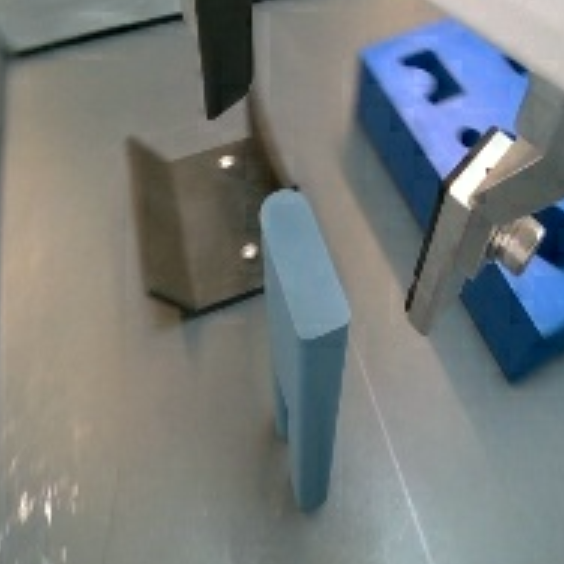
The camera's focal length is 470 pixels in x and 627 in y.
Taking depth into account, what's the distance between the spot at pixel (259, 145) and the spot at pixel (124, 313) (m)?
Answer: about 0.140m
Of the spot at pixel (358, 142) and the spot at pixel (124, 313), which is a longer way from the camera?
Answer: the spot at pixel (358, 142)
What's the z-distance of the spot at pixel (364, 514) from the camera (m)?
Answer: about 0.279m
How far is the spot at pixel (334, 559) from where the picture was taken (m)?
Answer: about 0.268m
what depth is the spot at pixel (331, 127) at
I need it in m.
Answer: about 0.429m
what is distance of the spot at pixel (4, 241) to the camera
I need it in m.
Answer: about 0.379m
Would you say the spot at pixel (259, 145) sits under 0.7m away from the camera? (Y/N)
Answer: Y
